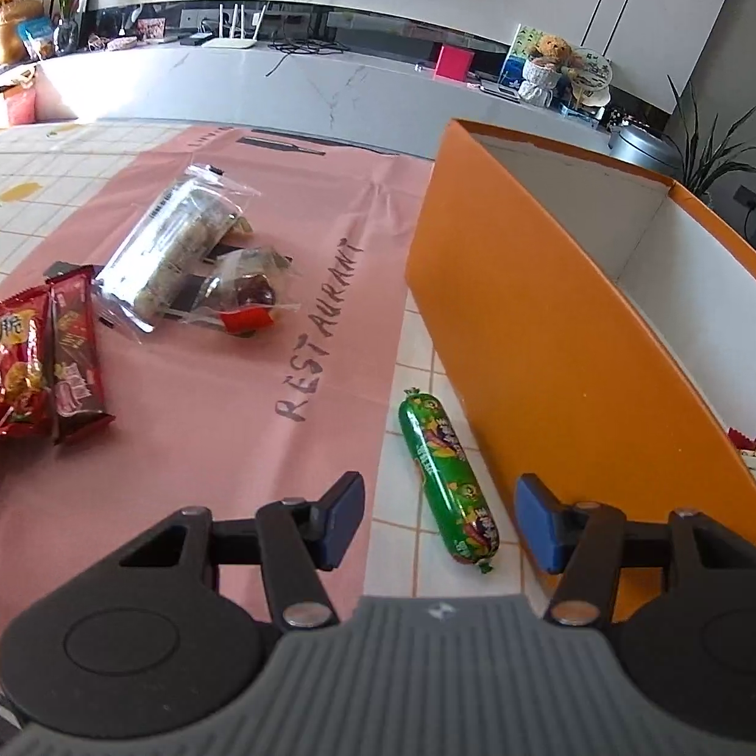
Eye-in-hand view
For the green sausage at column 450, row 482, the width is 0.023 meters.
